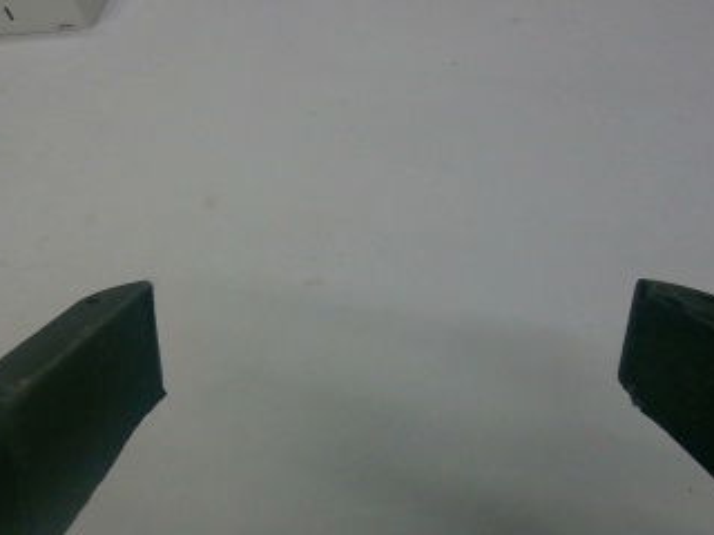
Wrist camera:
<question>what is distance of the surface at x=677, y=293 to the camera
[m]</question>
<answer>0.083</answer>
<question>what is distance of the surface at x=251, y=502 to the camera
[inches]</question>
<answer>4.8</answer>
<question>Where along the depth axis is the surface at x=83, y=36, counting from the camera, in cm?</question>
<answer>27.8</answer>
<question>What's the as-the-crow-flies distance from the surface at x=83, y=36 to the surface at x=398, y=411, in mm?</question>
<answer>284</answer>
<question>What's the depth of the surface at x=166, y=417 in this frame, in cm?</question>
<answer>13.6</answer>
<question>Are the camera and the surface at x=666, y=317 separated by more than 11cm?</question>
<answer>no</answer>
